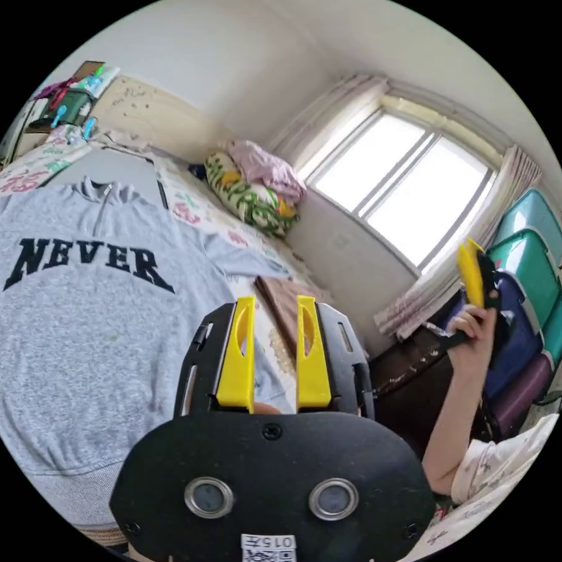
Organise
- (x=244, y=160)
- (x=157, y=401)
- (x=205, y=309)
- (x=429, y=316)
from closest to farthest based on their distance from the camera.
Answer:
1. (x=157, y=401)
2. (x=205, y=309)
3. (x=429, y=316)
4. (x=244, y=160)

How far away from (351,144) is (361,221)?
58.67 inches

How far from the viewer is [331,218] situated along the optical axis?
1.936 metres

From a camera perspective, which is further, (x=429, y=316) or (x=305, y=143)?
(x=305, y=143)

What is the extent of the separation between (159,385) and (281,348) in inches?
18.17

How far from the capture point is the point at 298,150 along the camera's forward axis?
84.50 inches

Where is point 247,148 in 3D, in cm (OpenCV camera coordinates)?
(-37.0, -154.1, 170.3)

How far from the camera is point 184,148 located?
1.932m

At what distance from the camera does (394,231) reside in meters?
1.749

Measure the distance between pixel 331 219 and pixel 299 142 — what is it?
139.0cm

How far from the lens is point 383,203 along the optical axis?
6.060 feet

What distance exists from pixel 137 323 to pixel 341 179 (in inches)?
107.87

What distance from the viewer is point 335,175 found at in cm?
228.8

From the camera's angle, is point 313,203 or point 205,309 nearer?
point 205,309

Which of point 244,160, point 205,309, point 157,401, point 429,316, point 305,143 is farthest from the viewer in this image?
point 305,143

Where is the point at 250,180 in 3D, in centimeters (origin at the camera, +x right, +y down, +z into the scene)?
(-29.7, -100.1, 158.4)

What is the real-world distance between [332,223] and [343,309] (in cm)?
97.2

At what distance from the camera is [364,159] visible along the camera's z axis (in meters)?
2.031

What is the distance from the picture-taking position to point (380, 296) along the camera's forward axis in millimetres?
1557

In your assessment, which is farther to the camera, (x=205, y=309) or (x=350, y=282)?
(x=350, y=282)

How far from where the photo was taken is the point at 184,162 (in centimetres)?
199.3

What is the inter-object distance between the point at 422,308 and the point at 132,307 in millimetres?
1637

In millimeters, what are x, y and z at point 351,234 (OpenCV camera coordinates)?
(766, -513, 1811)
